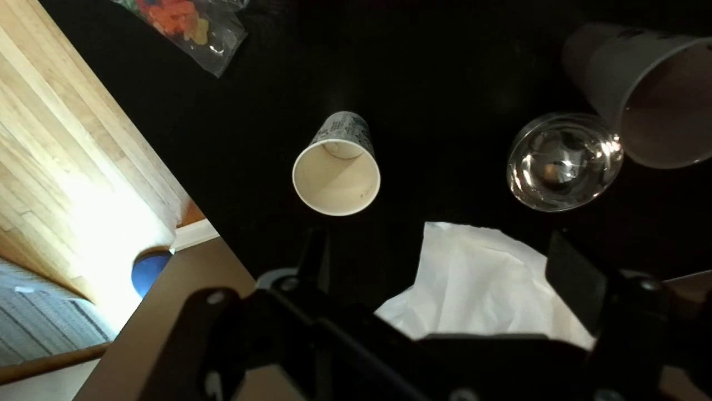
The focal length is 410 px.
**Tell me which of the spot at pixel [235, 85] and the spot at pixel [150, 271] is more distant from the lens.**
The spot at pixel [150, 271].

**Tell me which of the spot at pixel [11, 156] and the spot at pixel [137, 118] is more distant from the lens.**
The spot at pixel [11, 156].

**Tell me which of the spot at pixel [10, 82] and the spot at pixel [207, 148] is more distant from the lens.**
The spot at pixel [10, 82].

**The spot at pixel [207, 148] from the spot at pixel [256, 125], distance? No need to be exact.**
Approximately 8cm.

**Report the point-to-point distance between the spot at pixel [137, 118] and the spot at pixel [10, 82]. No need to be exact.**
Approximately 114cm.

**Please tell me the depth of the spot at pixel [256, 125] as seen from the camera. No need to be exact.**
Approximately 50cm.

